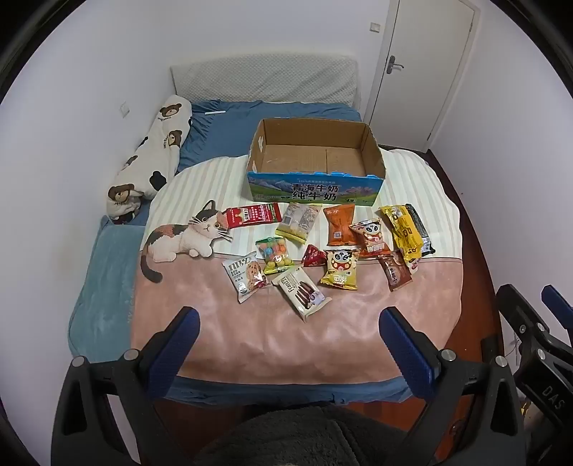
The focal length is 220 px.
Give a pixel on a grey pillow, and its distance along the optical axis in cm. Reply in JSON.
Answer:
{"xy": [265, 81], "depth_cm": 132.1}

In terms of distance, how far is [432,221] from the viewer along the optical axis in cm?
59.0

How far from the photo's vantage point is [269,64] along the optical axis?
3.953 feet

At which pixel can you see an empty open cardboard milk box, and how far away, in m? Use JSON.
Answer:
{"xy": [315, 161], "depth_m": 0.660}

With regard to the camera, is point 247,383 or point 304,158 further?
point 304,158

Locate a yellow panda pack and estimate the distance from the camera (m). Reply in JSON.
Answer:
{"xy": [340, 269], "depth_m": 0.532}

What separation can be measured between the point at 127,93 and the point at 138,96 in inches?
4.46

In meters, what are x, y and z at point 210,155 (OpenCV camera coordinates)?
(-0.432, -0.509, 1.129)

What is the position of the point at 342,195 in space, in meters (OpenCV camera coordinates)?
(0.151, -0.130, 0.559)

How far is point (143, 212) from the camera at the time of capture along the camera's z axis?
90.7cm

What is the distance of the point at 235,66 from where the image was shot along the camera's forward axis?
1192 mm

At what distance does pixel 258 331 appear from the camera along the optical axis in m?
0.47

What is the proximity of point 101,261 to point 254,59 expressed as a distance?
5.210ft

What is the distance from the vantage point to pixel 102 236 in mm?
749

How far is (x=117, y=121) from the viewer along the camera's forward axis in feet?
2.51

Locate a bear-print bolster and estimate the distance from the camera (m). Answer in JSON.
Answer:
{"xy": [150, 161], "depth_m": 0.938}

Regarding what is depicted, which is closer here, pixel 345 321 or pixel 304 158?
pixel 345 321

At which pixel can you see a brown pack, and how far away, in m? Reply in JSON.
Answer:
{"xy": [394, 274], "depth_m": 0.531}

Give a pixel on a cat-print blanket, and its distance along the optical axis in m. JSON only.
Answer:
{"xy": [286, 333], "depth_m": 0.476}

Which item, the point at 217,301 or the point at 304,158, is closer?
the point at 217,301

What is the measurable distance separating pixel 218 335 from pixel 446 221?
0.76 m

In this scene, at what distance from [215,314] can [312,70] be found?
1.69 m

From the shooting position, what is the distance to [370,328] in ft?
1.56
